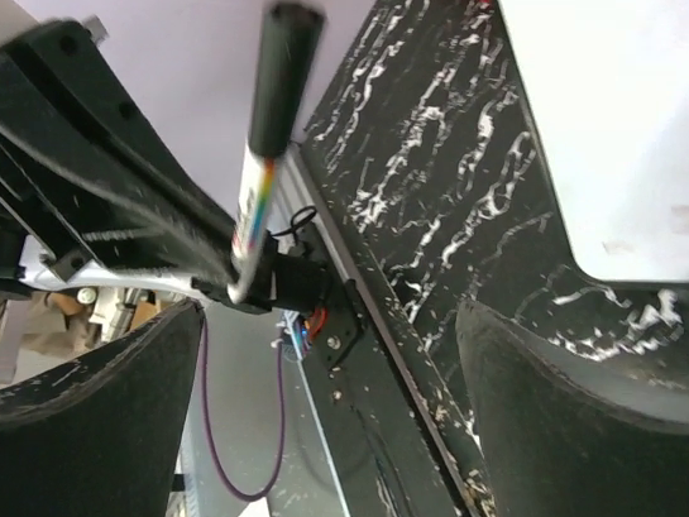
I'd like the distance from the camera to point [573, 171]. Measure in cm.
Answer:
Around 28.3 cm.
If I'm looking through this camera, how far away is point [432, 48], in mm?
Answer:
Around 525 mm.
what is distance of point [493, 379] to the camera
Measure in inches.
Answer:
Around 4.4 in.
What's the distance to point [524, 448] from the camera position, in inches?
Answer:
Around 3.7 in.
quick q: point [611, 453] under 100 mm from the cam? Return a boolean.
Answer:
True
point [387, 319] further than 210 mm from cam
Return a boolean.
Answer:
True
